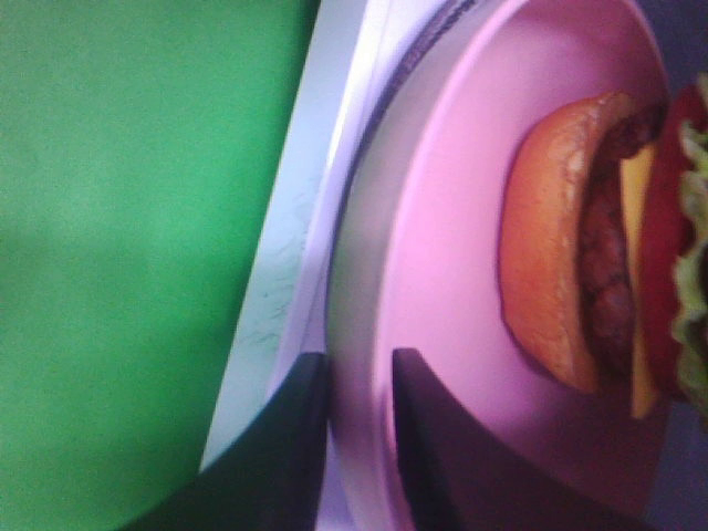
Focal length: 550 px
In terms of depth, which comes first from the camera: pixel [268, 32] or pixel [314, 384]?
Going with pixel [314, 384].
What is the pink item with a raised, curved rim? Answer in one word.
Plate
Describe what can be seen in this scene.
A burger with visible layers sits on a pink plate at the right, and the dark tips of a gripper are at the plate's rim. A plain green surface fills the left side, with a pale strip between it and the plate.
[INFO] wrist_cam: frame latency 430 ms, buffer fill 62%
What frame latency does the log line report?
430 ms
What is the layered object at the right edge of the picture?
It is a burger, probably a toy one, with a bun, a patty, cheese, tomato and lettuce.
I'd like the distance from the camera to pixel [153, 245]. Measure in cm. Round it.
I'd estimate 18 cm.
